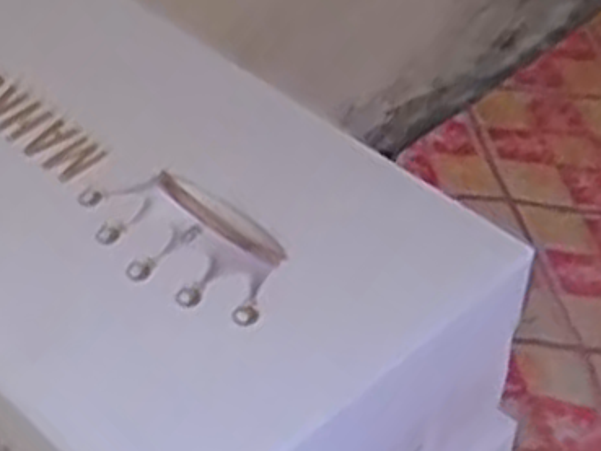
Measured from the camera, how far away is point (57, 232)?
0.40m

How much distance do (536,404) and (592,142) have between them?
0.794ft

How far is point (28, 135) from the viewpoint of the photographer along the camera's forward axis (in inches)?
17.18

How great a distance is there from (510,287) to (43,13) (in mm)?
237

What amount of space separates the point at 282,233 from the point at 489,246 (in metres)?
0.07

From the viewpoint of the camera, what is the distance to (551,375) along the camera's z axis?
0.70 meters

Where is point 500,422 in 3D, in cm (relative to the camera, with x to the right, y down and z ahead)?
(7.8, 7.7, 45.1)

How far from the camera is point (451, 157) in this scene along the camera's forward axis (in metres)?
0.82

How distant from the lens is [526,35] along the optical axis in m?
0.90

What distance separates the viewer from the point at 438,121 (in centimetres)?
84.2

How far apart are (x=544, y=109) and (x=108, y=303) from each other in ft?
1.84

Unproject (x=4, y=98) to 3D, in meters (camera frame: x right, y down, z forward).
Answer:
(-0.115, -0.049, 0.452)

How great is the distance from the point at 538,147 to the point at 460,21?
0.350 ft

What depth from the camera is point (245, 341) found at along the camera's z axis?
36.6 centimetres

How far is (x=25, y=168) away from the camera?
0.42 m

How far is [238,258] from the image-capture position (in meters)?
0.39

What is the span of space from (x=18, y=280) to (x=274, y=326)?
0.09 m

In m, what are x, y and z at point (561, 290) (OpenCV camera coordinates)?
(0.170, 0.043, 0.760)
